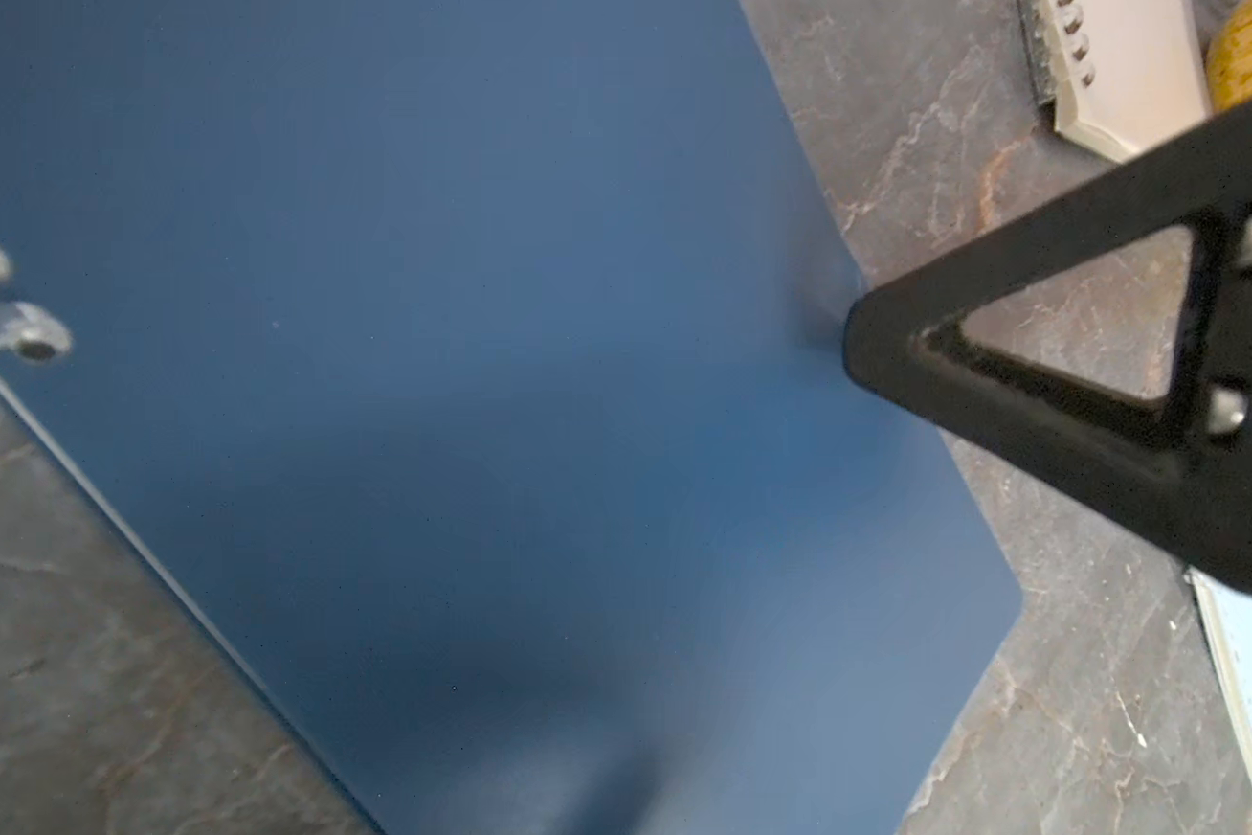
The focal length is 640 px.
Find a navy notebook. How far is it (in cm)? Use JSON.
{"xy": [406, 200], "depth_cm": 10.6}
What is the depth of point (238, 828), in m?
0.087
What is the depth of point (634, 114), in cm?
13.3
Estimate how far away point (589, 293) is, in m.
0.123
